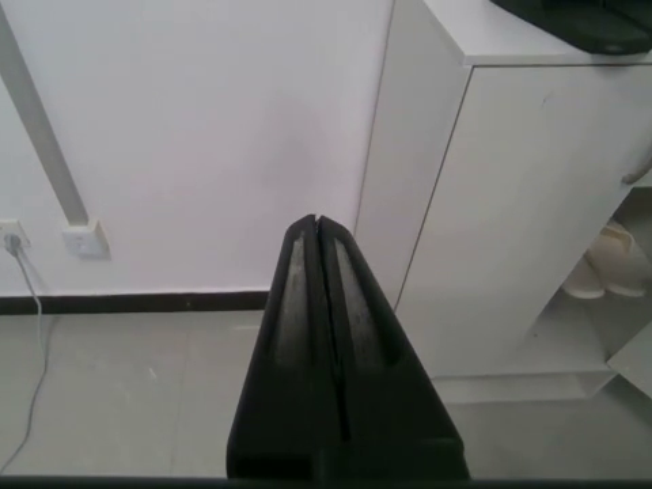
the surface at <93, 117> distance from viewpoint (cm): 73.7
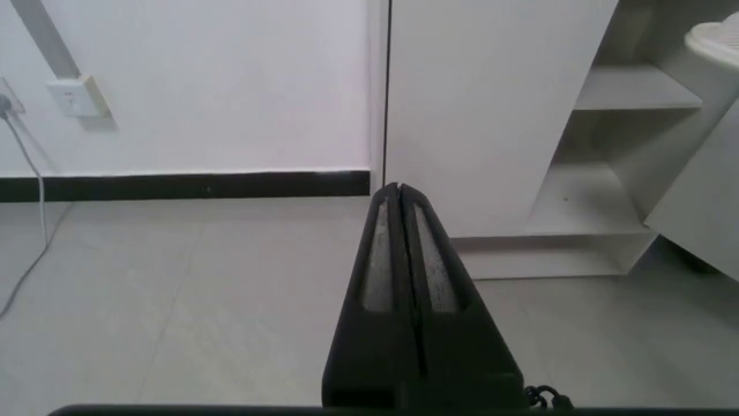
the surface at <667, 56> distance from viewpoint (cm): 64.6
